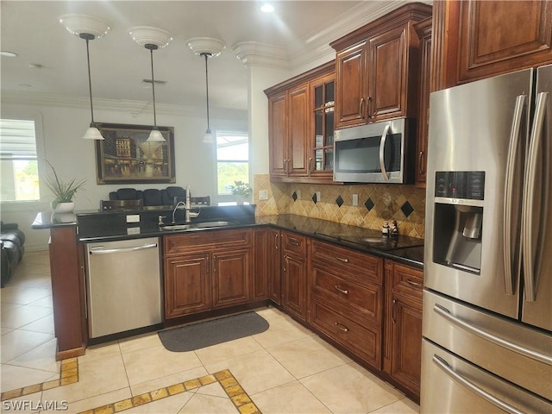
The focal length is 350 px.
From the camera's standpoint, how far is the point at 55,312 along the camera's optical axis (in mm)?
2711

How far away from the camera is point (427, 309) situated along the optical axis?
6.06ft

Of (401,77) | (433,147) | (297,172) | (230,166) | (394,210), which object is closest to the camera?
(433,147)

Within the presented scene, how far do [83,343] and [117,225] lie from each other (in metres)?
1.08

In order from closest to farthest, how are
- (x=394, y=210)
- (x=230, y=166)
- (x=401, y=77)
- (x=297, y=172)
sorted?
(x=401, y=77) < (x=394, y=210) < (x=297, y=172) < (x=230, y=166)

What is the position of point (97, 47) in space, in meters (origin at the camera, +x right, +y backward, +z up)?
(-1.97, -3.86, 1.77)

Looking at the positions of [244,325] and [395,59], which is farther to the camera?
[244,325]

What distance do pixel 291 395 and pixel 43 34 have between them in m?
4.04

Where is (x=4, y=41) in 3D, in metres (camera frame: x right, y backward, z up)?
(-2.87, -3.70, 1.75)

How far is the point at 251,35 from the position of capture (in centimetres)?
363

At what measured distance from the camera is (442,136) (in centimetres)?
167

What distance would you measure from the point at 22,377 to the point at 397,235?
2.96m

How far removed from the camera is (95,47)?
3.86m

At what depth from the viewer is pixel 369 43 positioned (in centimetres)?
262

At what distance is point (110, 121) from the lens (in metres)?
6.99

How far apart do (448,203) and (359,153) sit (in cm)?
117

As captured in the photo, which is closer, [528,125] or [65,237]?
[528,125]

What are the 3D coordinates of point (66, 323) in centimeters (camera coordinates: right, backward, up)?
(-164, -275, -92)

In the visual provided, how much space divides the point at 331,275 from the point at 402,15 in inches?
75.5

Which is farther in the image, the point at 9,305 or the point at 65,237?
the point at 9,305

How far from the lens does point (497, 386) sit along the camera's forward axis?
59.1 inches

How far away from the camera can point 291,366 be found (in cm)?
260

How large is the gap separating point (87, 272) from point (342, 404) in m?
2.18
